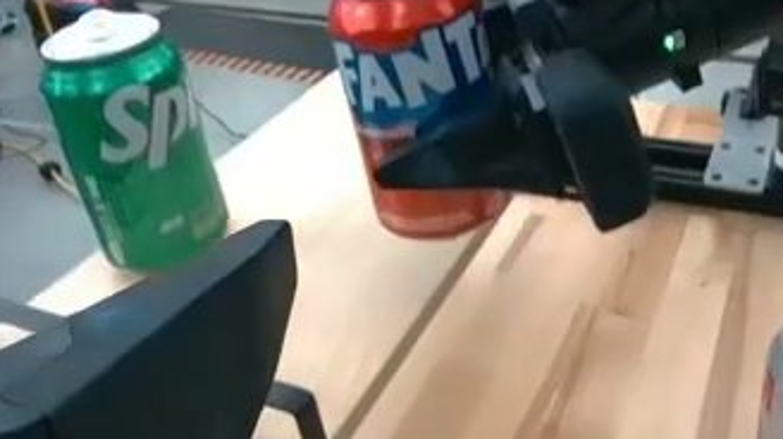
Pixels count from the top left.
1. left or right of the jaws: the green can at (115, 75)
Left.
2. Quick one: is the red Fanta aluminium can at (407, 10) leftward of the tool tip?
Yes.
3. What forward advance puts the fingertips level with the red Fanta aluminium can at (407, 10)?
Approximately 206 mm.
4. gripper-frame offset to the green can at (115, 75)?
Left 185 mm / down 44 mm / forward 237 mm.
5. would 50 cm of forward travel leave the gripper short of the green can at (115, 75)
No.
